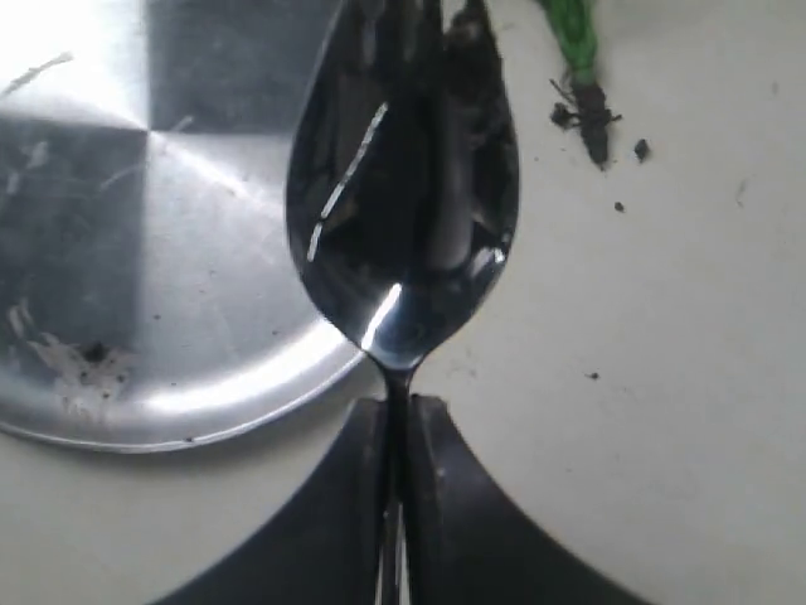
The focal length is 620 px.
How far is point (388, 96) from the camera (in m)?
0.096
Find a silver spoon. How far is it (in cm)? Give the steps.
Position in the image: (401, 213)
Edges: (287, 225), (515, 225)
Apparent span = 515 − 287 = 228 px
Physical span ≈ 3.8 cm
Depth = focal length × physical span ÷ apparent span = 620 × 3.8 ÷ 228 = 10.3 cm
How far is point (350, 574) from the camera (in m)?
0.063
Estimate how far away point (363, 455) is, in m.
0.092
